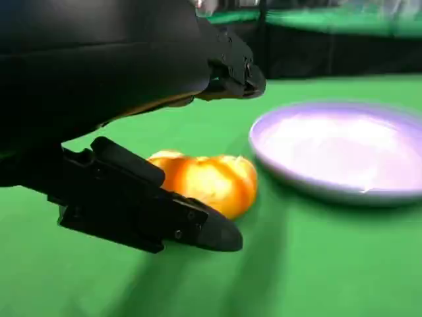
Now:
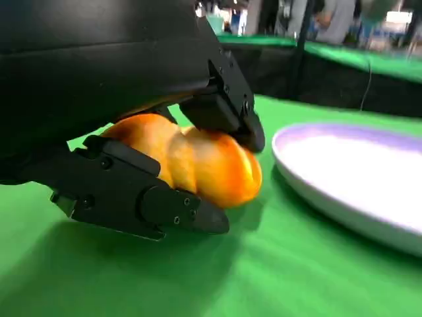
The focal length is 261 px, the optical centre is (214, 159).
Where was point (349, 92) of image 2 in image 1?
[314, 55]
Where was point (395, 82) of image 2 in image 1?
[355, 38]
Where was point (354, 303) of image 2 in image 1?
[316, 247]
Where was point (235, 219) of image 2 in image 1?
hidden
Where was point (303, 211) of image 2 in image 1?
[280, 190]
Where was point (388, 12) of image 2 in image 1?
out of view
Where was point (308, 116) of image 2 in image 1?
[278, 96]
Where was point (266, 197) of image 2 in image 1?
hidden
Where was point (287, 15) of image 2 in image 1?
out of view
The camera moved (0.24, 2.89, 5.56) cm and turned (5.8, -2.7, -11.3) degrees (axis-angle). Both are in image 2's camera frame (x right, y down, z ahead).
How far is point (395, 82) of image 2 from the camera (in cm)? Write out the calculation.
Same point in image 1: (355, 38)
Lens distortion: small
Without the rotation = (355, 38) rotated by (-5.8, 2.7, 11.3) degrees = (384, 96)
Disparity in y = 96 − 82 = 14 px
Pixels from centre = 96 − 159 = -63 px
Depth = (focal length × move down − pixels from centre × move ahead) / disparity = (261 × 2.89 − (-63) × 5.56) / 14 = (754.29 − (-350.28)) / 14 = 1104.57 / 14 = 78.9 cm
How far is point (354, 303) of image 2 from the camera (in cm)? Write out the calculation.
Same point in image 1: (316, 247)
Lens distortion: small
Without the rotation = (316, 247) rotated by (-5.8, 2.7, 11.3) degrees = (312, 301)
Disparity in x = 312 − 354 = -42 px
Pixels from centre = 312 − 214 = 98 px
Depth = (focal length × move right − pixels from centre × move ahead) / disparity = (261 × 0.24 − 98 × 5.56) / (-42) = (62.64 − 544.88) / (-42) = -482.24 / (-42) = 11.5 cm
